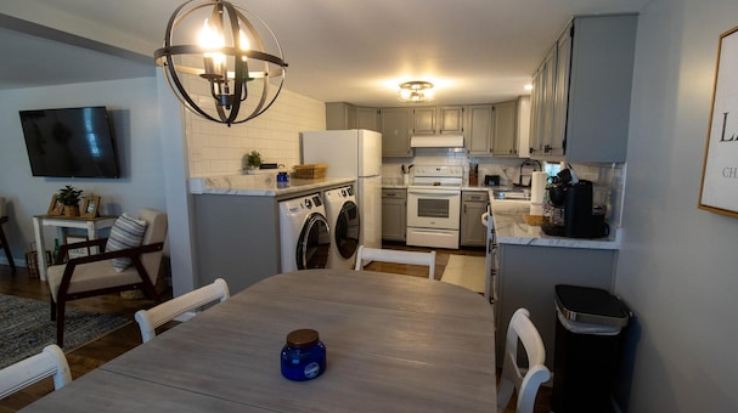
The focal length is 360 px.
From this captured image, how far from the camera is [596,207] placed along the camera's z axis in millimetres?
2307

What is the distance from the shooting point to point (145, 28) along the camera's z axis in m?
2.32

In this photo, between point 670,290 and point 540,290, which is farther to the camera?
point 540,290

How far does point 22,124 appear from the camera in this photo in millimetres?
4200

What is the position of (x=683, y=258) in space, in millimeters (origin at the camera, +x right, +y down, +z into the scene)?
(1191, 196, 1334)

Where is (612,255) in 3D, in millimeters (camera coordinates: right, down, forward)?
(1371, 278, 1996)

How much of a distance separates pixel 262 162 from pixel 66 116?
2204 millimetres

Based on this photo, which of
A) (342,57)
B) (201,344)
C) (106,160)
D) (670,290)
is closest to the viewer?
(201,344)

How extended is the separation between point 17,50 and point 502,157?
538 centimetres

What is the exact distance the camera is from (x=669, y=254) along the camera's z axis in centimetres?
144

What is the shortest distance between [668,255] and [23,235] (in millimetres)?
6406

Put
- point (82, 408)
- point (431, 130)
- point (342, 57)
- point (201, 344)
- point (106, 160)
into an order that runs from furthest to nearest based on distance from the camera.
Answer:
point (431, 130), point (106, 160), point (342, 57), point (201, 344), point (82, 408)

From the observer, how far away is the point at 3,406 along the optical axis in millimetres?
2063

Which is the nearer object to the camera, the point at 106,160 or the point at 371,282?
the point at 371,282

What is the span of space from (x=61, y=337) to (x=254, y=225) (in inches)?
60.3

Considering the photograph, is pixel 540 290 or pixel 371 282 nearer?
pixel 371 282

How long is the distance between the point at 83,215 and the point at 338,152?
2.86m

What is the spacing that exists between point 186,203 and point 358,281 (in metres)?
1.94

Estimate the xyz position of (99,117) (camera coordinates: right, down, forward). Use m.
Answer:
(-2.78, -0.92, 3.79)

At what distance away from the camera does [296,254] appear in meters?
3.00

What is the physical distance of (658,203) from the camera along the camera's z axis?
1.55 meters

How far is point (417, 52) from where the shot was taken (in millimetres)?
2751

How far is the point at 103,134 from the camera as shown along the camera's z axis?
381 centimetres
